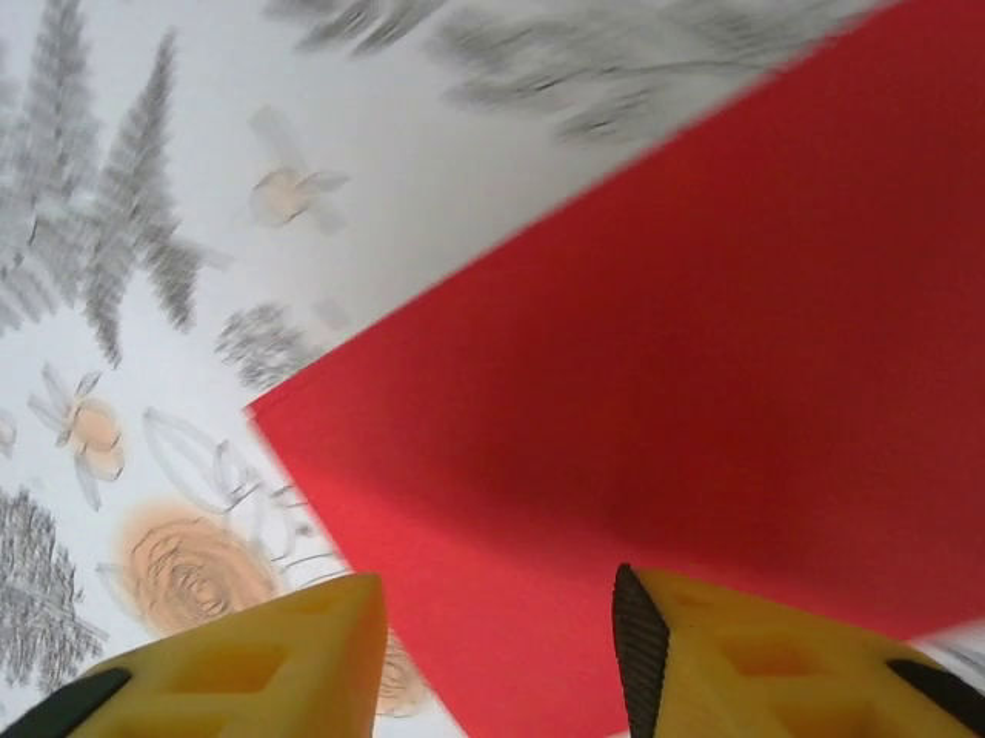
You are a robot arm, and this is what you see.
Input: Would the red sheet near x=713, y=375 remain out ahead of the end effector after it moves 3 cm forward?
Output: no
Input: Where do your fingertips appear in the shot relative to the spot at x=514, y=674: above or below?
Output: The fingertips appear above the spot at x=514, y=674 in the shot.
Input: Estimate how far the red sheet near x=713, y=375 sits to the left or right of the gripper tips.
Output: From here, 0.034 m right.
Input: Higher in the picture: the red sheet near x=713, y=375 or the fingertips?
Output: In the picture, the red sheet near x=713, y=375 appears higher than the fingertips.
